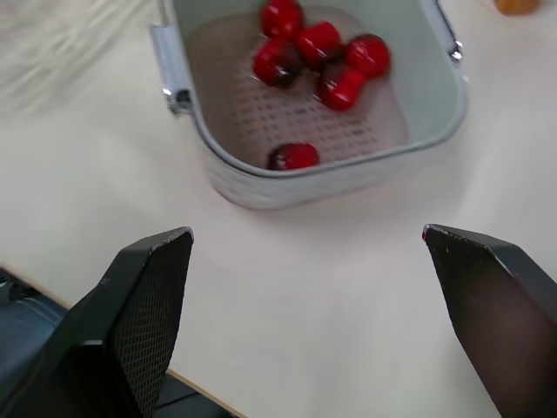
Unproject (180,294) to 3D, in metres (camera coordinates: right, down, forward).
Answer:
(-0.025, 0.022, 0.088)

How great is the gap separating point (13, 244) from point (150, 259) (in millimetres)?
180

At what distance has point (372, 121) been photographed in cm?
22.6

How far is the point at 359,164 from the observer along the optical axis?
0.508ft

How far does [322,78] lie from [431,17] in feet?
0.23

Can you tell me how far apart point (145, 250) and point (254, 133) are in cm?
15.8

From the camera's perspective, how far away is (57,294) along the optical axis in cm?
19.3

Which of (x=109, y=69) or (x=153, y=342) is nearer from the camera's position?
(x=153, y=342)

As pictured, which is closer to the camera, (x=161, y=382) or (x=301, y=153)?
(x=161, y=382)

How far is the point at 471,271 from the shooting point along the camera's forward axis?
0.08 m

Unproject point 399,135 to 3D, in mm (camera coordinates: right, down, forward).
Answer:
(77, -47, 218)

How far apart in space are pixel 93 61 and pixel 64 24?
34 millimetres

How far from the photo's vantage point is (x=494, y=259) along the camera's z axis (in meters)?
0.07

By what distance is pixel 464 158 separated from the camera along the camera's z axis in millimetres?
243

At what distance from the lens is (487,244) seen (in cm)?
7.3

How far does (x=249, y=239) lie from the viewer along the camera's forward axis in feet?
0.71

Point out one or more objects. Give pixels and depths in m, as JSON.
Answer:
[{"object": "perforated colander", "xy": [349, 131], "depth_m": 0.224}]

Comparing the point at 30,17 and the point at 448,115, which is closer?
the point at 448,115
